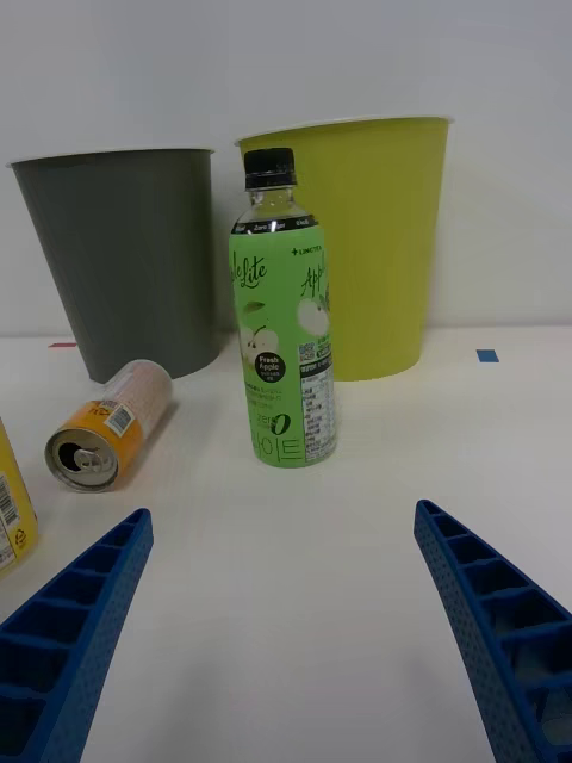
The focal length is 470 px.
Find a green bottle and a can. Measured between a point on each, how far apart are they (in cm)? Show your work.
Green bottle: at (285, 323), depth ≈ 29.0 cm
Can: at (110, 426), depth ≈ 32.2 cm
Offset across the image ≈ 13.8 cm
Depth offset = 32.2 - 29.0 = 3.2 cm
Total distance = √(offset across the image² + depth offset²) = √(13.8² + 3.2²) = 14.2 cm
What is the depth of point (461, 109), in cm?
49.9
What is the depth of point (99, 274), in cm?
44.8
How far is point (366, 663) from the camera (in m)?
0.198
